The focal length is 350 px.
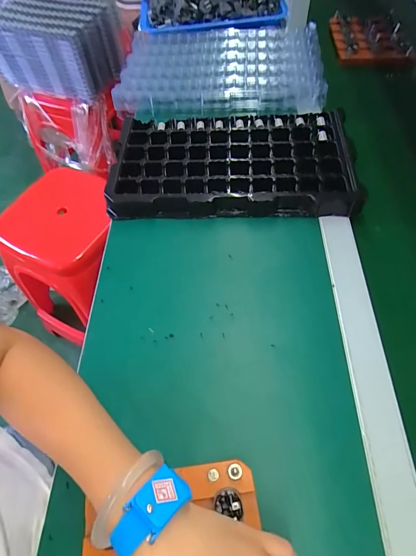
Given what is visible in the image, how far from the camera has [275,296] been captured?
1.376 ft

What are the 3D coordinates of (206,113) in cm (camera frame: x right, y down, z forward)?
(-0.3, -29.1, 61.2)

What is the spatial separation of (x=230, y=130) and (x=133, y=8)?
3.401ft

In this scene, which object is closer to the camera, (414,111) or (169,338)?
(169,338)

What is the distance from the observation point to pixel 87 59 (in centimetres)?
100.7

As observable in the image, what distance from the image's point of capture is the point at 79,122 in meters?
1.109

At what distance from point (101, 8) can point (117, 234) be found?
83.2cm

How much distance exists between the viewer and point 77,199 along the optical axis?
838mm

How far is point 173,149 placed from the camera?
539mm

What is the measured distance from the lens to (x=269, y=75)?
2.021 feet

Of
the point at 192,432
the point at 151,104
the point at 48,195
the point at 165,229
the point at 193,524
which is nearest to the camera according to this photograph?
the point at 193,524

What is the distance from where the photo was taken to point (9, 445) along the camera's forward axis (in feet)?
1.230

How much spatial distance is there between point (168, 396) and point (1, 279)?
3.788ft

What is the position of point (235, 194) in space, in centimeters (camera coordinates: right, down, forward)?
(3.8, -11.5, 47.6)

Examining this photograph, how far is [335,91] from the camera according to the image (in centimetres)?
59.6

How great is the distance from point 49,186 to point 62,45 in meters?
0.379

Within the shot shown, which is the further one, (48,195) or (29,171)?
(29,171)

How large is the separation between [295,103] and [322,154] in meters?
0.143

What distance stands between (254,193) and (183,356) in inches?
9.40

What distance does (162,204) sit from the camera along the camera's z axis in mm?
479

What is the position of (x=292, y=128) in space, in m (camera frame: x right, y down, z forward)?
(0.135, -0.237, 0.550)

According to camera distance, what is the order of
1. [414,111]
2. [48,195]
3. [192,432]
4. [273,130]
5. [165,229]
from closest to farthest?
1. [192,432]
2. [165,229]
3. [273,130]
4. [414,111]
5. [48,195]

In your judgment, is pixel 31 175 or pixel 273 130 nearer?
pixel 273 130
